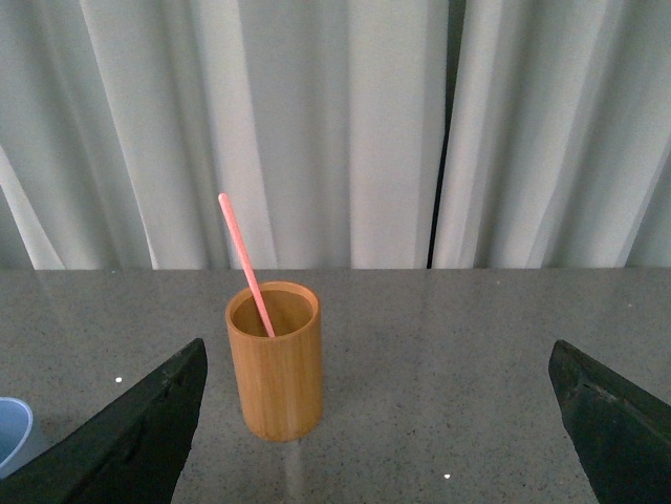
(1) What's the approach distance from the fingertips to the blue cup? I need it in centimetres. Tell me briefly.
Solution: About 10.7 centimeters, forward only.
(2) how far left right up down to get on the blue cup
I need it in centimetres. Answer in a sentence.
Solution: I'd say 21.9 centimeters to the left and 18.6 centimeters down.
